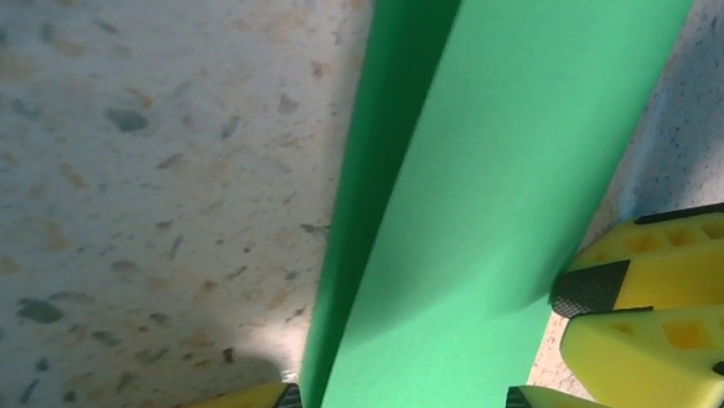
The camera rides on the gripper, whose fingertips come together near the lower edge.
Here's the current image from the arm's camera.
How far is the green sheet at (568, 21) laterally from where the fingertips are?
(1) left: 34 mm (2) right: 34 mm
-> (2)
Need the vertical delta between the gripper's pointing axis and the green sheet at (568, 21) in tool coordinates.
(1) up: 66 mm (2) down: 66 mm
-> (1)
